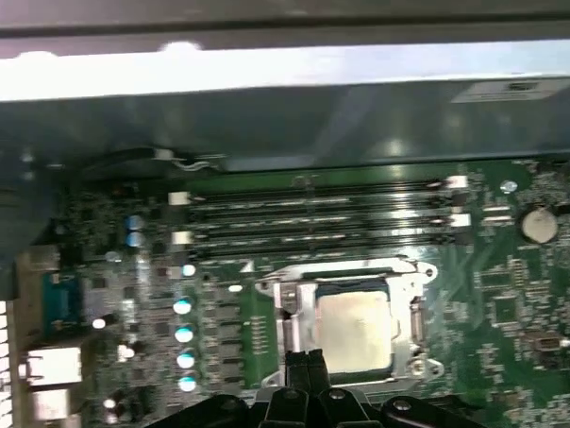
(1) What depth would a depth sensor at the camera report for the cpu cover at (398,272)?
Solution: roughly 8.2 in
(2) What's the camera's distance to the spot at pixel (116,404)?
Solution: roughly 7.5 in
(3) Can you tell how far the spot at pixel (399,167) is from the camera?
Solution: roughly 8.4 in
